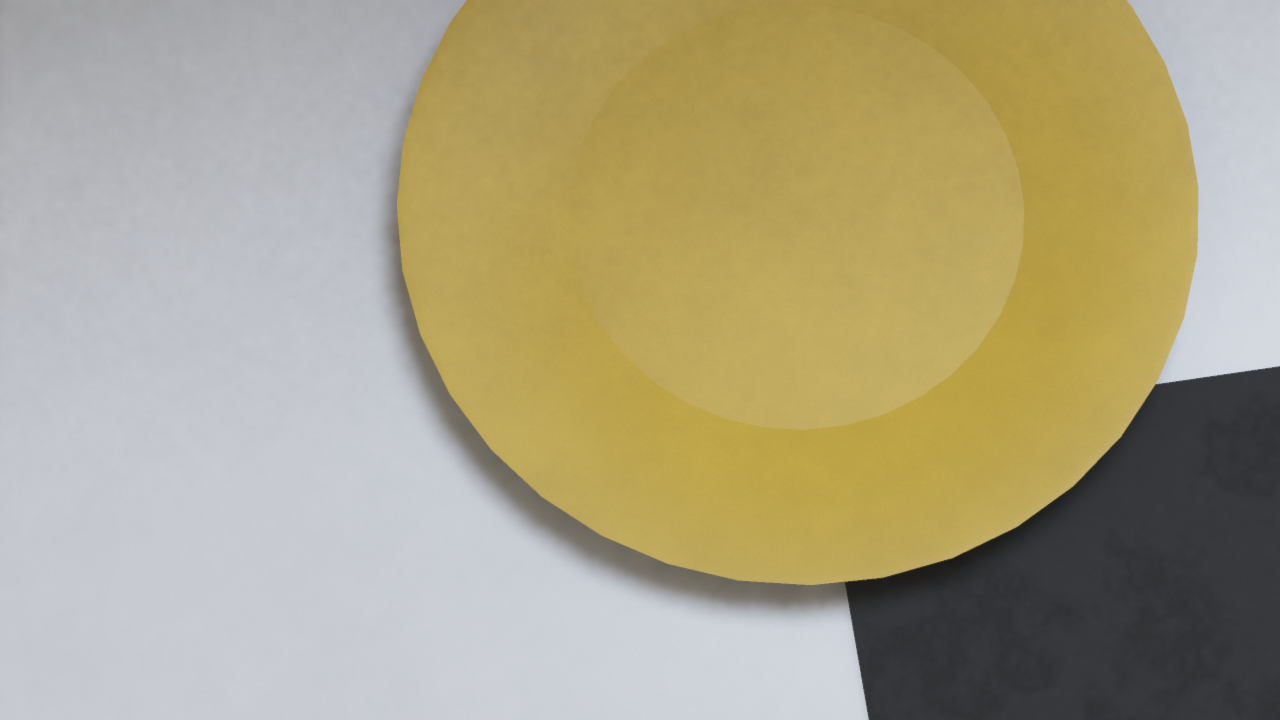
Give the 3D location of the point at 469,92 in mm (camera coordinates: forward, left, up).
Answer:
(1049, 54, 85)

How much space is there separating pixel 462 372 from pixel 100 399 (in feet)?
0.380

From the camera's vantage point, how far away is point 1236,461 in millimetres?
1021

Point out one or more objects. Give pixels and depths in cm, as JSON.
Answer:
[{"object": "plate", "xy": [798, 264], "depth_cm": 103.9}]

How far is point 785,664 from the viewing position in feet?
3.291

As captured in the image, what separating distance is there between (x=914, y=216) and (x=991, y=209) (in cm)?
2.4

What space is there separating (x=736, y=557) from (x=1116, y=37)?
0.689 ft

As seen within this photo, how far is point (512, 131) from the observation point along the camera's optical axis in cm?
104.8

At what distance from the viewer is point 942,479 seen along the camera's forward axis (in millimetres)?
1007

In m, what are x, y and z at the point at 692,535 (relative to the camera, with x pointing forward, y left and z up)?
(1.000, -0.016, -0.053)

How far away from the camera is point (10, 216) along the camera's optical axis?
3.459 feet

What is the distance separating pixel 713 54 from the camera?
106.3 cm

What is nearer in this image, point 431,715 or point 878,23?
point 431,715

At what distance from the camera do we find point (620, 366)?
3.373 feet

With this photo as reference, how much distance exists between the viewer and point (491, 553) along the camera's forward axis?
1016 millimetres

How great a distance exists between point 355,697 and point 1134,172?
0.960 ft
